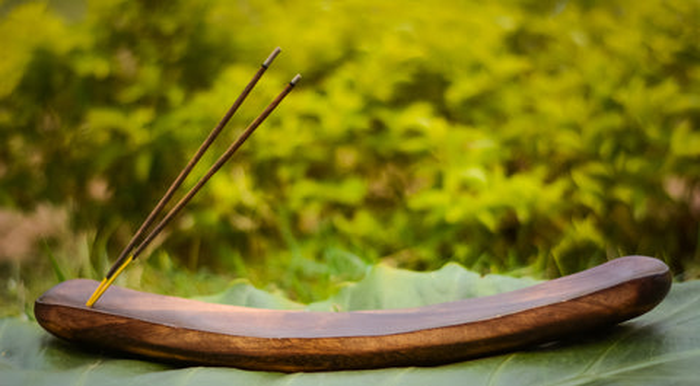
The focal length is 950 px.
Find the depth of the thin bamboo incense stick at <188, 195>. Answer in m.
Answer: The thin bamboo incense stick at <188, 195> sits about 0.388 meters away.
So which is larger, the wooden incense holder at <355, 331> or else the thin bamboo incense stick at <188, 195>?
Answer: the wooden incense holder
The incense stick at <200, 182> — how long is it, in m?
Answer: That's around 0.134 meters.
